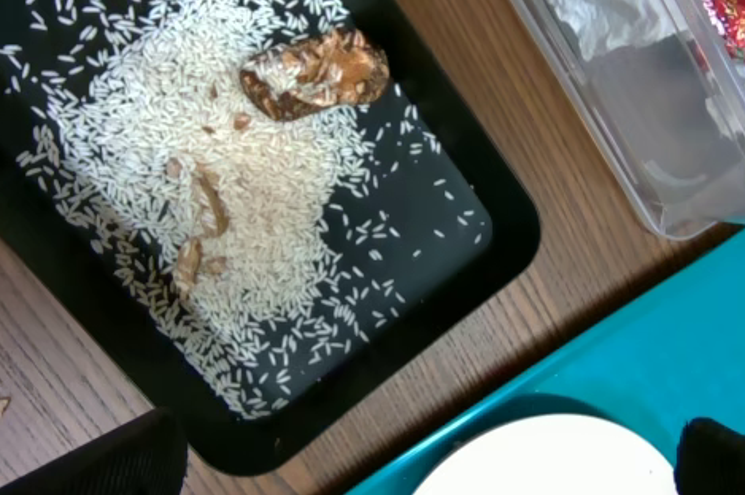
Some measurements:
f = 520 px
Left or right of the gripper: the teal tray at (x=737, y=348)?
right
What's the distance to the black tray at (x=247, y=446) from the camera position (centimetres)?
24.1
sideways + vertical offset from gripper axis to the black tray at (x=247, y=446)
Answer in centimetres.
left: 8.7 and down: 11.4
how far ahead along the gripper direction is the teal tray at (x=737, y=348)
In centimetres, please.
18.9
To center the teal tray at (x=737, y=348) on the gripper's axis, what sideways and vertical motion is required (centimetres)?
right: 18.8 and down: 11.9
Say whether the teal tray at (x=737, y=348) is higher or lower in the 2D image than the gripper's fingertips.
higher
